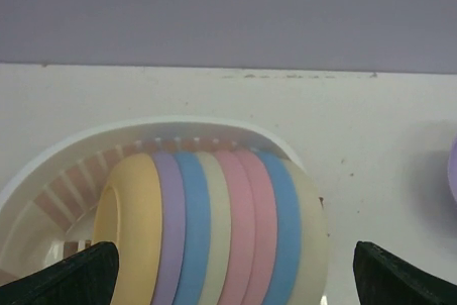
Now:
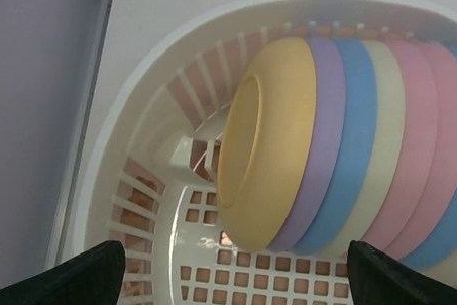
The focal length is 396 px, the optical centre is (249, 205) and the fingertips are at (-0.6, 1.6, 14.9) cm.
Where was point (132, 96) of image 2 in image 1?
[1, 214]
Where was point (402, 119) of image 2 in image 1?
[228, 212]
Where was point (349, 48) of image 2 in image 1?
[185, 161]
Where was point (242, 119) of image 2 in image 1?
[106, 222]
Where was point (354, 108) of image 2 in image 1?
[192, 208]
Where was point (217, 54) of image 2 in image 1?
[79, 169]
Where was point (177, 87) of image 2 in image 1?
[43, 200]
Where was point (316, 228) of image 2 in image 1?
[178, 304]
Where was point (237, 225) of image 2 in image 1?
out of view
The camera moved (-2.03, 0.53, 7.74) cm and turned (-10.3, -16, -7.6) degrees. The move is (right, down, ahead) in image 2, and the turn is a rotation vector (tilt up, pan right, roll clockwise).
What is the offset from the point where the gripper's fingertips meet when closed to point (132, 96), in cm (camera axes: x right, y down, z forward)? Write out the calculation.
Match in image 1: (1, 214)
Lens distortion: small
With the camera's turn undone = (1, 214) rotated by (10.3, 16, 7.6) degrees = (137, 122)
Disparity in y = 122 - 96 = 26 px
Pixels from centre = 122 - 205 = -83 px
Depth = (focal length · move down - pixels from centre · move ahead) / disparity = (396 · 0.53 - (-83) · 7.74) / 26 = (209.88 - (-642.42)) / 26 = 852.3 / 26 = 32.8 cm
Right of the camera = (x - centre x) · depth / focal length = (132 - 249) · 32.8 / 396 = -9.7 cm
Down from the camera = (y - centre y) · depth / focal length = (96 - 205) · 32.8 / 396 = -9.0 cm
Offset = (right, down, depth) - fingertips = (-9.7, -9.0, 32.8) - (-0.6, 1.6, 14.9) = (-9.1, -10.6, 17.9) cm
Between the fingers? no
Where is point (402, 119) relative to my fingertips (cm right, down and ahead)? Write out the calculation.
Match in image 1: (228, 212)
Lens distortion: small
With the camera's turn undone = (228, 212) rotated by (10.3, 16, 7.6) degrees = (345, 144)
Disparity in x = 345 - 402 = -57 px
Pixels from centre = 345 - 249 = 96 px
Depth = (focal length · move right - pixels from centre · move ahead) / disparity = (396 · (-2.03) - 96 · 7.74) / (-57) = (-803.88 - 743.04) / (-57) = -1546.92 / (-57) = 27.1 cm
Right of the camera = (x - centre x) · depth / focal length = (402 - 249) · 27.1 / 396 = 10.5 cm
Down from the camera = (y - centre y) · depth / focal length = (119 - 205) · 27.1 / 396 = -5.9 cm
Offset = (right, down, depth) - fingertips = (10.5, -5.9, 27.1) - (-0.6, 1.6, 14.9) = (11.1, -7.5, 12.2) cm
Between the fingers? no
